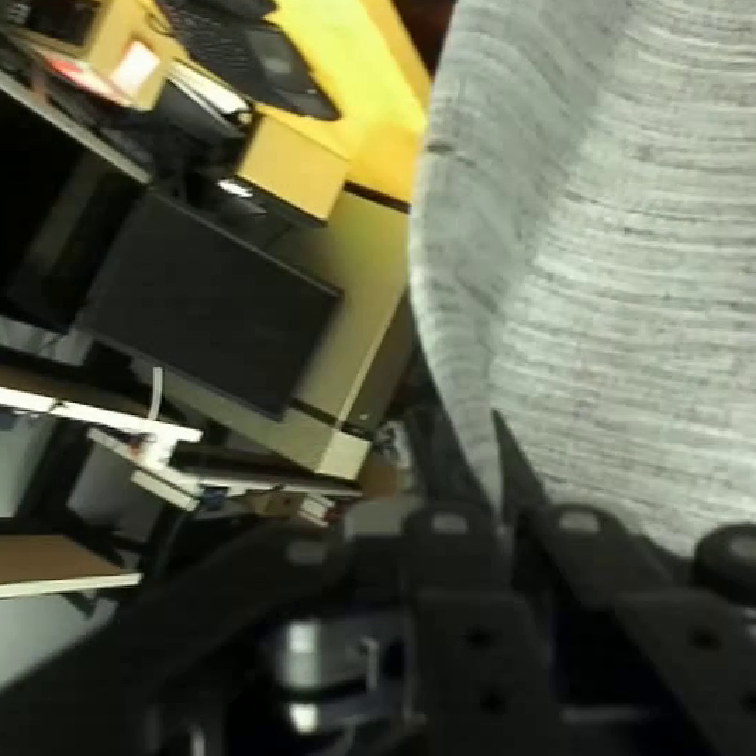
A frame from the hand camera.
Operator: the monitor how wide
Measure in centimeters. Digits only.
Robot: 34
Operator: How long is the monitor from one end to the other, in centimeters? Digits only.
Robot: 57
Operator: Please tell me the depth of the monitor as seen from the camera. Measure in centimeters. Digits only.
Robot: 242
